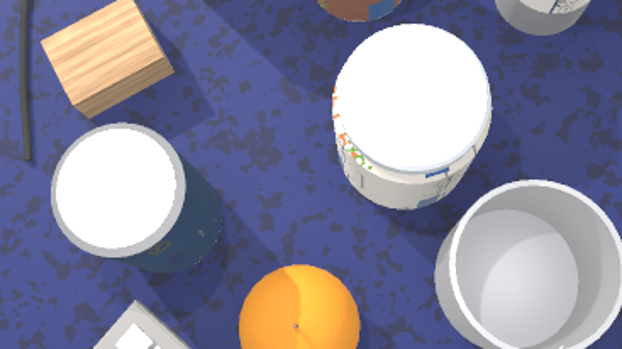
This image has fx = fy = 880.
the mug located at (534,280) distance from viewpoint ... 52.4 cm
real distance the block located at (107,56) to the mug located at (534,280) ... 28.9 cm
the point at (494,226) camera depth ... 53.1 cm
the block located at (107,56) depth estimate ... 53.3 cm
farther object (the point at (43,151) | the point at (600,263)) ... the point at (43,151)
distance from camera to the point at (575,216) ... 47.3 cm
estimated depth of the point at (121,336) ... 52.3 cm
